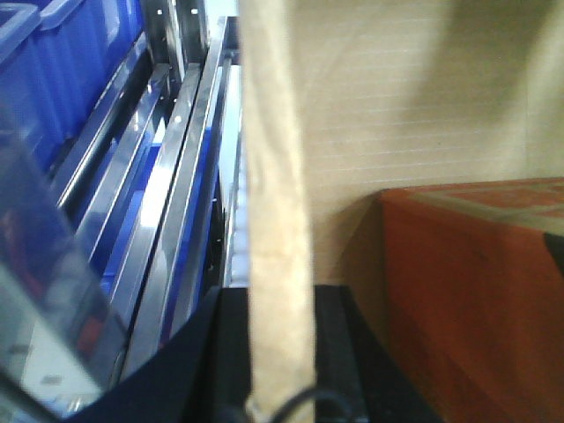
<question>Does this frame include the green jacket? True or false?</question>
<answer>False</answer>
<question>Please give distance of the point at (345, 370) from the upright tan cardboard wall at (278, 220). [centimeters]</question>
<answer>Approximately 3.1 centimetres</answer>
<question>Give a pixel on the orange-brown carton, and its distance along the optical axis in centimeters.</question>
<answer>(476, 300), 17.6 centimetres</answer>
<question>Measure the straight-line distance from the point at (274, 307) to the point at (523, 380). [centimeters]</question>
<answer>Approximately 12.5 centimetres</answer>
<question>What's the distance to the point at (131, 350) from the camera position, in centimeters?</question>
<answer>Approximately 37.9 centimetres</answer>
